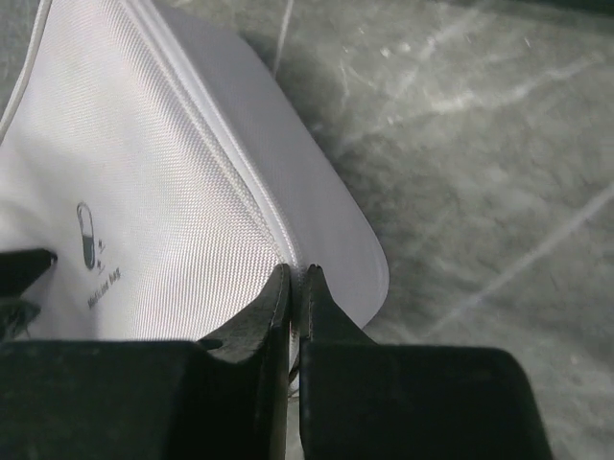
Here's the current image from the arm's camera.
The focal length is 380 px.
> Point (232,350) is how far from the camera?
70 mm.
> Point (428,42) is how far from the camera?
187 mm.
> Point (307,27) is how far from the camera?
219 mm.
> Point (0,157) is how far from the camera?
252 mm.
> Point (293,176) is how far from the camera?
164 mm.
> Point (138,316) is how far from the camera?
193 mm.
